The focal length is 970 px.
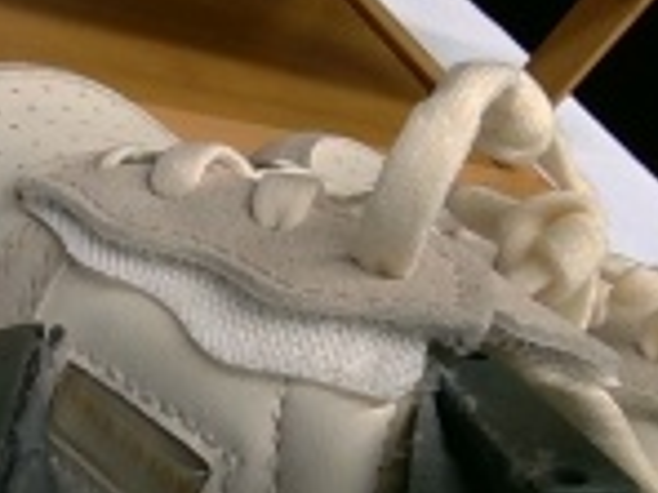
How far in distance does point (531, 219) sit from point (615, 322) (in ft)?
0.106

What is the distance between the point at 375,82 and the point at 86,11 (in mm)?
139

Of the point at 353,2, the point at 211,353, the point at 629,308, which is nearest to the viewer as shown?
the point at 211,353

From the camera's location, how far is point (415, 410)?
0.097 m

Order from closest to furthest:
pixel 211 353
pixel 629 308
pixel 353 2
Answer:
1. pixel 211 353
2. pixel 629 308
3. pixel 353 2

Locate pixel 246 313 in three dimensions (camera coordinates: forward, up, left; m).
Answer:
(0.099, -0.007, 0.008)

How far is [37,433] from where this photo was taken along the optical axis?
0.089 meters

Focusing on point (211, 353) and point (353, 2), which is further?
point (353, 2)

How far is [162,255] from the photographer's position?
0.349 ft

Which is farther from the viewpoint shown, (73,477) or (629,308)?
(629,308)

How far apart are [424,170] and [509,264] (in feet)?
0.140

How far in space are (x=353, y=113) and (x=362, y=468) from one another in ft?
0.941

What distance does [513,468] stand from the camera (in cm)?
7.9

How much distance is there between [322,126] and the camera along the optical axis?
0.344m

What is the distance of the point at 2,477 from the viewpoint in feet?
0.242

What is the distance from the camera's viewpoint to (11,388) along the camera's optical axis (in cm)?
8.4

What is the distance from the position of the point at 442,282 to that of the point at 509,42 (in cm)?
52.1

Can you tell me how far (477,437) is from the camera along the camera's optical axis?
87 millimetres

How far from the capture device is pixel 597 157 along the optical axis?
527 mm

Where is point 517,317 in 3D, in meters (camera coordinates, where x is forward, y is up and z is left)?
(0.112, -0.008, -0.020)

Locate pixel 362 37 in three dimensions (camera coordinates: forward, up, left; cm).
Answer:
(44.2, 8.9, -1.2)
